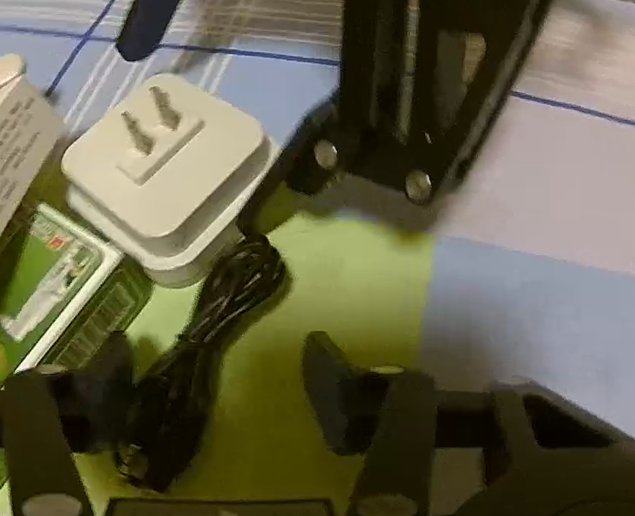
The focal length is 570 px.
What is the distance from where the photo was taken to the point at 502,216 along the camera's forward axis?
18.6 cm

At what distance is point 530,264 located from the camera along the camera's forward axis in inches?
6.96

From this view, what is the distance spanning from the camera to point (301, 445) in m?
0.153

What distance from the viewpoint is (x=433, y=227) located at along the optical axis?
18.5 cm

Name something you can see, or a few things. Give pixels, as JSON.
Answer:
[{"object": "coiled black cable", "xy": [218, 300]}]

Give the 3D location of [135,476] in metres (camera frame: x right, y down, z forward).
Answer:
(-0.046, 0.059, 0.139)

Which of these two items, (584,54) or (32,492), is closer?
(32,492)

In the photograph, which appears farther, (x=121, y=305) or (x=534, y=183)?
(x=534, y=183)

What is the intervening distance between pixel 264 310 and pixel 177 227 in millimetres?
37

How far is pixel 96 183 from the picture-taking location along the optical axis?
0.531 feet

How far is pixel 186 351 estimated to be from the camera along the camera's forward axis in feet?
0.496

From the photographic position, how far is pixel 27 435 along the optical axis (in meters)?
0.073

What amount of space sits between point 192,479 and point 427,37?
0.127 m

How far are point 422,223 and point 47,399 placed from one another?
13.3 centimetres

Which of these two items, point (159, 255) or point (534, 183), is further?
point (534, 183)

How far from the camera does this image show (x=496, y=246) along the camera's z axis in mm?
181

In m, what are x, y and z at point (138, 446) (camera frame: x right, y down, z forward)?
(-0.045, 0.051, 0.140)

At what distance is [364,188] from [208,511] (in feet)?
0.470
